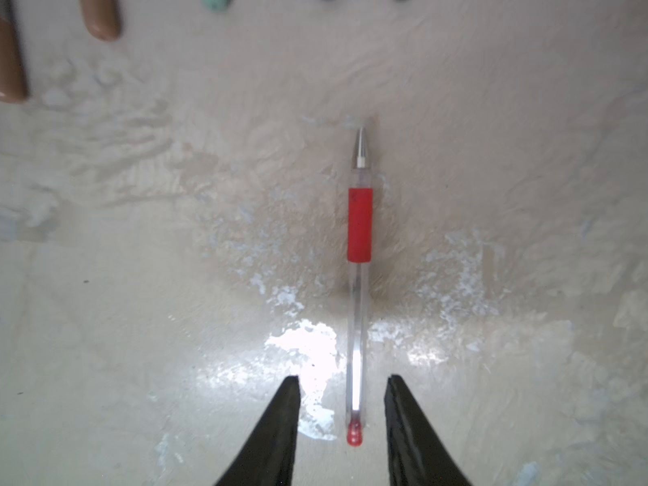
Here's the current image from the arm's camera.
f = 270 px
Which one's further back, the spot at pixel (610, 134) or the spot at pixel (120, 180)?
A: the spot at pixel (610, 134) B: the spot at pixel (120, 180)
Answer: B
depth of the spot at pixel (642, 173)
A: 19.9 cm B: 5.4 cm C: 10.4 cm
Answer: C
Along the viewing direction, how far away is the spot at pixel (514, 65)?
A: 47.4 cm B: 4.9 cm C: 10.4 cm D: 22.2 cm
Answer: C
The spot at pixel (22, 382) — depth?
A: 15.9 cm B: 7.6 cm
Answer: A
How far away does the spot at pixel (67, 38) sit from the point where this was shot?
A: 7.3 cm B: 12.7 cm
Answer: B
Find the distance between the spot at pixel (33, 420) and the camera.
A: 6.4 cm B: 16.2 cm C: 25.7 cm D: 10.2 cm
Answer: B
